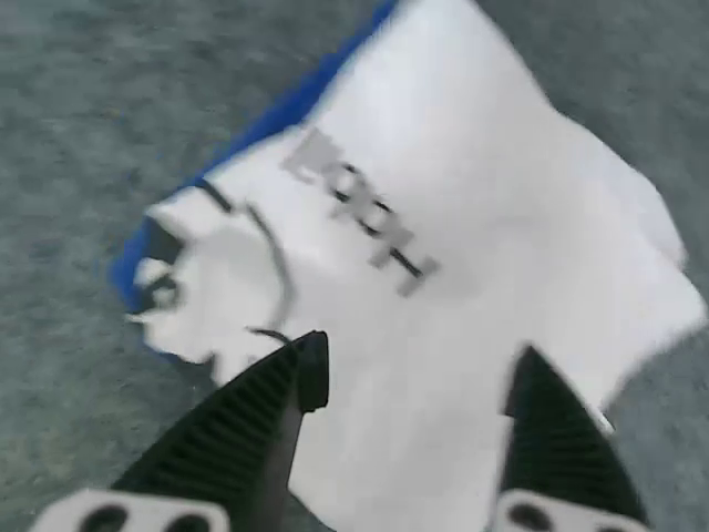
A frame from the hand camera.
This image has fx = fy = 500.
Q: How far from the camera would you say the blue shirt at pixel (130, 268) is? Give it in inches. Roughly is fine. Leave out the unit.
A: 7
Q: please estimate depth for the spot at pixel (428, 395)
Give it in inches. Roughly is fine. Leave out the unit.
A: 7
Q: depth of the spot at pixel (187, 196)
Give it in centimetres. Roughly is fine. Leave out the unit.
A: 17
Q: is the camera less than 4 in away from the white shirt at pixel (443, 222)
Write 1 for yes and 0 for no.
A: 0
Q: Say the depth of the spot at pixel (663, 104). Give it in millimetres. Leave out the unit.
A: 273
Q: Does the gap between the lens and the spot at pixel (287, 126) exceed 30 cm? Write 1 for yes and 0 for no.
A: 0
